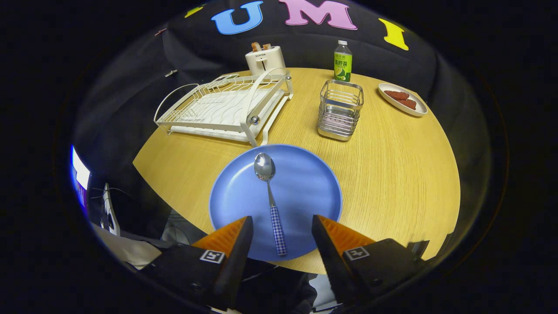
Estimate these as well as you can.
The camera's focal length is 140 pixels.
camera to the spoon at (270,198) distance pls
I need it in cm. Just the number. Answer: 20.4
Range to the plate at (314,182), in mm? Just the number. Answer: 202
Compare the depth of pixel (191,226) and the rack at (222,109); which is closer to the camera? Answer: rack at (222,109)
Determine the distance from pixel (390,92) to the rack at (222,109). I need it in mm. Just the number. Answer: 566
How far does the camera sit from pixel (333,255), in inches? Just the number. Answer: 2.8
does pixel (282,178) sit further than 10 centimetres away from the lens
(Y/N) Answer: Y
